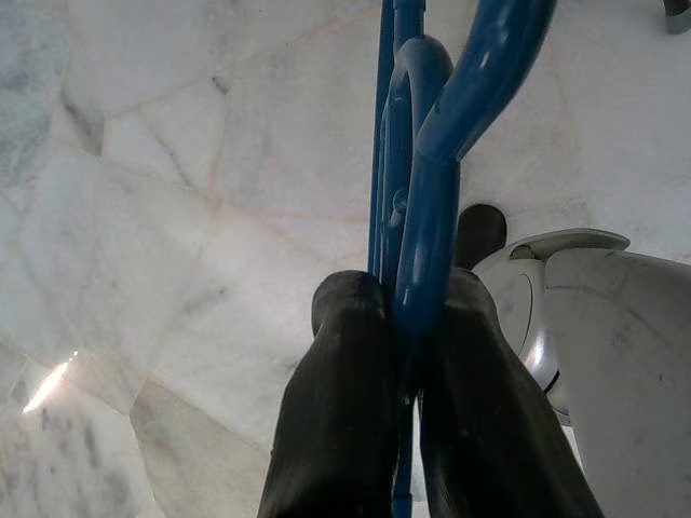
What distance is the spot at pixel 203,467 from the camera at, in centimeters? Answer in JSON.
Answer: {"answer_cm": 73.3}
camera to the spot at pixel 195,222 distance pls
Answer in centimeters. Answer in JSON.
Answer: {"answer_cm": 69.8}
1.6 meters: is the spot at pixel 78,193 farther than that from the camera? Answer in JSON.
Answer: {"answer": false}
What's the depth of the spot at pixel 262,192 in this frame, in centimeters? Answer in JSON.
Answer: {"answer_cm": 67.3}
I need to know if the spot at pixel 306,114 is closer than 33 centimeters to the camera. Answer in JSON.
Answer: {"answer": false}
